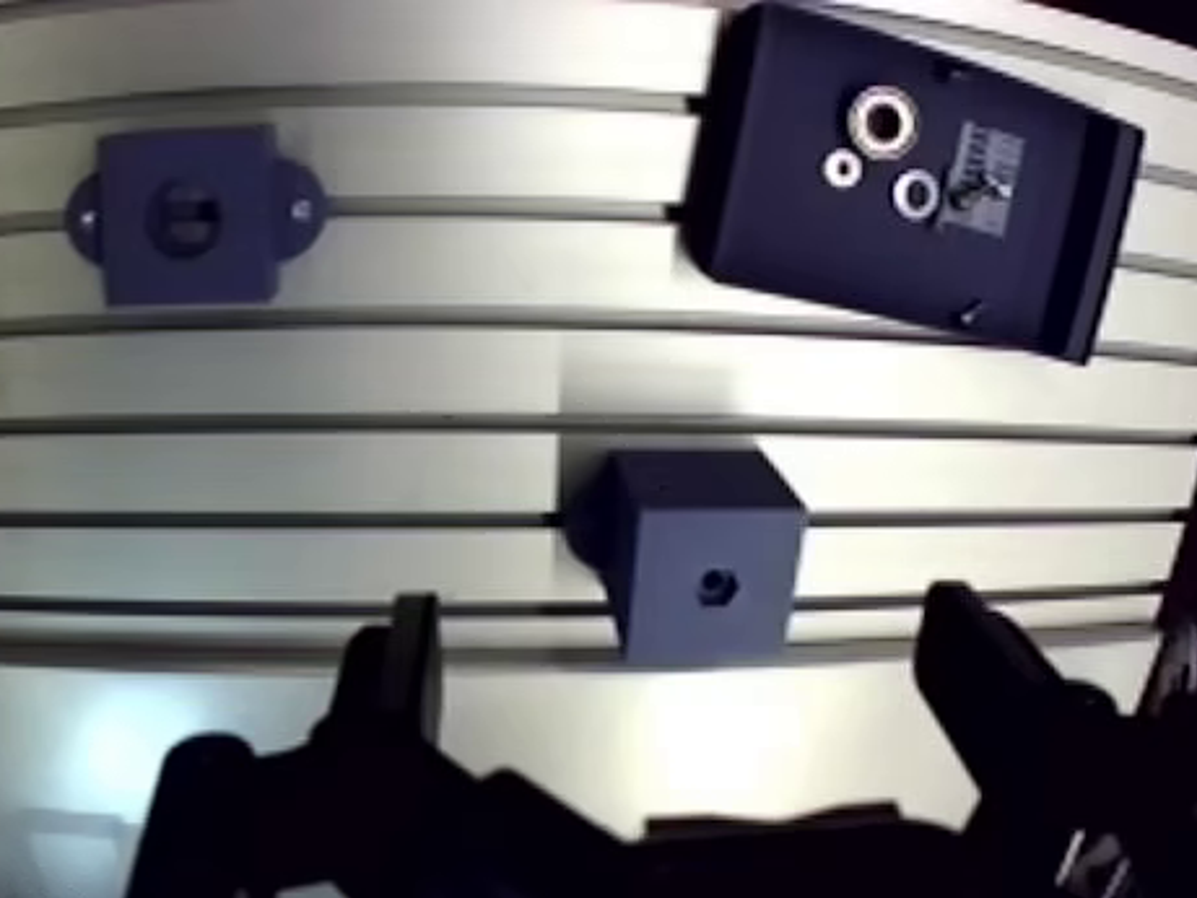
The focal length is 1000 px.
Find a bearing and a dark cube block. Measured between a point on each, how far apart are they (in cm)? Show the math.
Bearing: pixel (884, 120), depth ~ 40.7 cm
Dark cube block: pixel (694, 551), depth ~ 41.7 cm
Difference in the image plane ~ 21.5 cm
Depth difference = 41.7 - 40.7 = 1.0 cm
Distance = sqrt(difference in the image plane**2 + depth difference**2) = sqrt(21.5**2 + 1.0**2) = 21.5 cm
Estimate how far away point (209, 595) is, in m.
0.489
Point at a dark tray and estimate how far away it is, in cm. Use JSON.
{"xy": [1050, 245], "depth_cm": 43.5}
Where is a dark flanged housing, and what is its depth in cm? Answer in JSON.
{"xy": [180, 216], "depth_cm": 40.0}
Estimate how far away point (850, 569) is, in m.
0.508
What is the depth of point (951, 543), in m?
0.506
